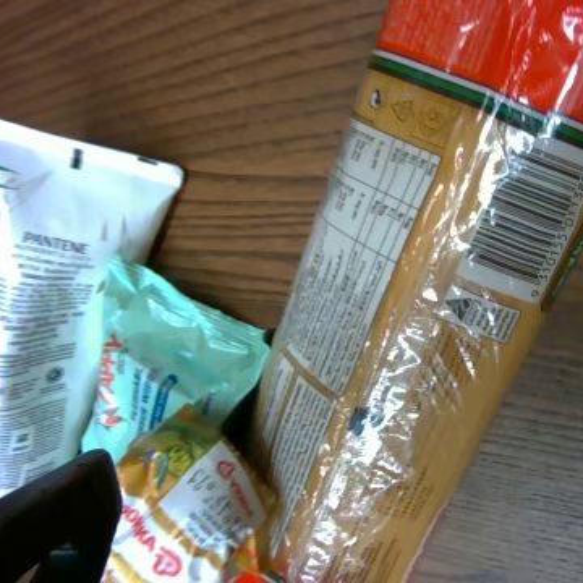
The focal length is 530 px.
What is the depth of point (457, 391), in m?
0.164
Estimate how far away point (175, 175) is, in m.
0.218
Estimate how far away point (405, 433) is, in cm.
17.0
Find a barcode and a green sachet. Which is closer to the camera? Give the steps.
Barcode: pixel (528, 219), depth ≈ 14.4 cm
Green sachet: pixel (183, 355), depth ≈ 21.2 cm
Depths: 14.4 < 21.2
Closer to the camera: barcode
